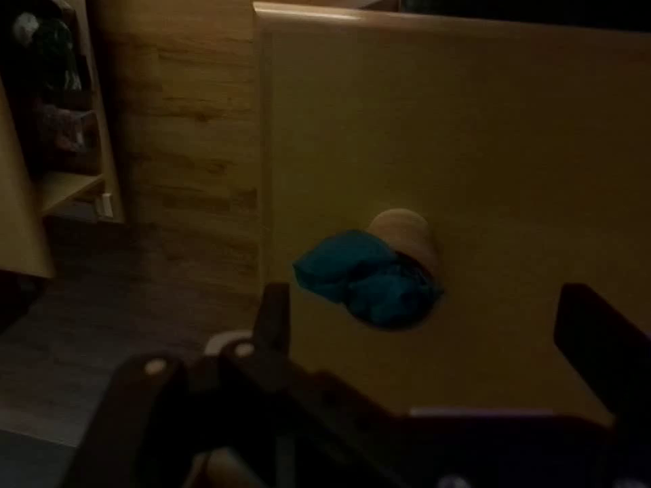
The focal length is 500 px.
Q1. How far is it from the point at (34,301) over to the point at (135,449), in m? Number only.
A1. 2.18

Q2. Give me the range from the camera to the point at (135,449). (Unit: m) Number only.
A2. 0.08

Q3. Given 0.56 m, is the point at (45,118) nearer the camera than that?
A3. No

